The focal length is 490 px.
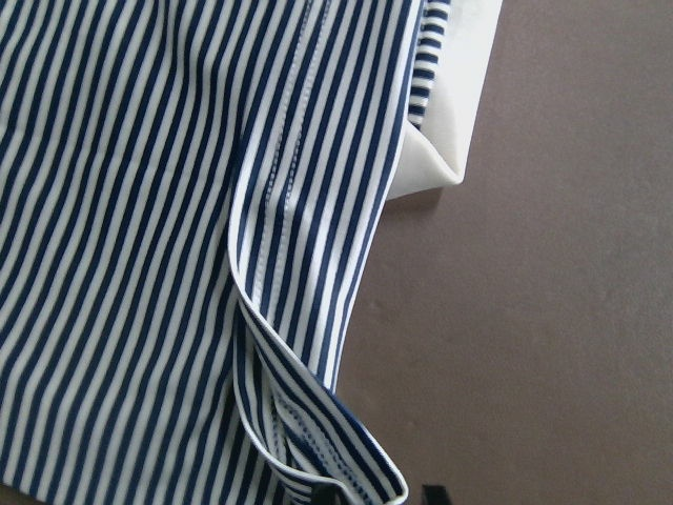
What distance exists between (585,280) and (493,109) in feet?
0.250

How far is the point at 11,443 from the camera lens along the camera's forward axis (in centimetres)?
16.7

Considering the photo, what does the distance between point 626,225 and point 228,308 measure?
0.158m

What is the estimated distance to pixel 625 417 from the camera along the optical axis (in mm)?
185

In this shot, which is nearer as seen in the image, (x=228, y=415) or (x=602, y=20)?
(x=228, y=415)

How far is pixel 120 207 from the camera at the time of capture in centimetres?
17.4

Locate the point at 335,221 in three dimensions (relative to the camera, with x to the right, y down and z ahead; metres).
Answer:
(-0.001, -0.010, 0.168)

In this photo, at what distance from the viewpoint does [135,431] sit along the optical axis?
6.63 inches

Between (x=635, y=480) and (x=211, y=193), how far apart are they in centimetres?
19.1

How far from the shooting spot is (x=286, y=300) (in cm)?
16.7

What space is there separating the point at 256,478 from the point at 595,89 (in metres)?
0.200

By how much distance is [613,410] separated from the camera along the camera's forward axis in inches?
7.30

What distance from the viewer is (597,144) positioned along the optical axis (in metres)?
0.196

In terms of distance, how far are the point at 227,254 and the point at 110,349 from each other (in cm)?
5.3

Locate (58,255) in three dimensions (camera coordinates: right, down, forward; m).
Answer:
(-0.099, 0.001, 0.172)

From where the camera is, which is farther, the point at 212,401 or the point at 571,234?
the point at 571,234

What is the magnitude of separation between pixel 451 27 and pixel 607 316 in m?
0.126

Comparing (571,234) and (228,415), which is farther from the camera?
(571,234)

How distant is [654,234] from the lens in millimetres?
193

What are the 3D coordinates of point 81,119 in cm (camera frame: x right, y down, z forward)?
(-9.3, -4.8, 17.6)

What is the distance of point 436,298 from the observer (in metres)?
0.186
